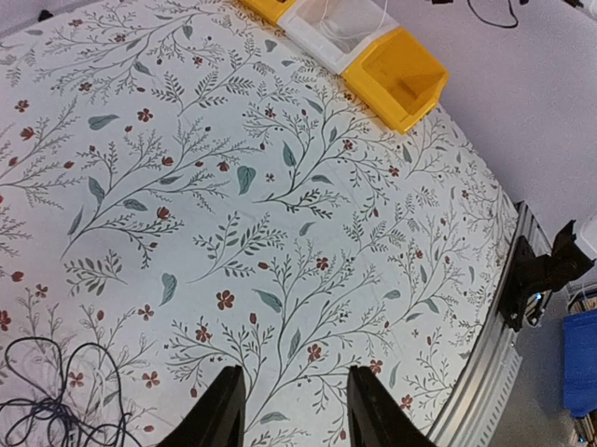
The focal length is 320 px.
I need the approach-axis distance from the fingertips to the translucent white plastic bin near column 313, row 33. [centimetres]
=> 39.9
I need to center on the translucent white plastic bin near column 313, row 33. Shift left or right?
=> right
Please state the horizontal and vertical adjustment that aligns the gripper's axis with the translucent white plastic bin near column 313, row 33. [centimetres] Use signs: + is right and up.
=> [2.3, 15.3]
